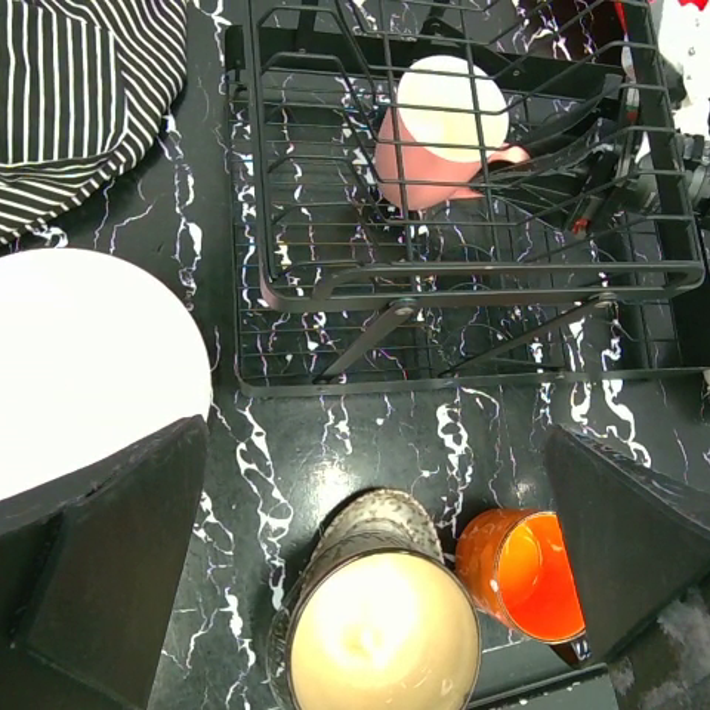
- If the hand sits mid-frame, which side of it, left or right, has less room to spare because of the small orange cup at (525, 568)?
- right
- Which way should the wrist camera pan, right or left, to push the small orange cup at (525, 568) out of the image soonest?
- left
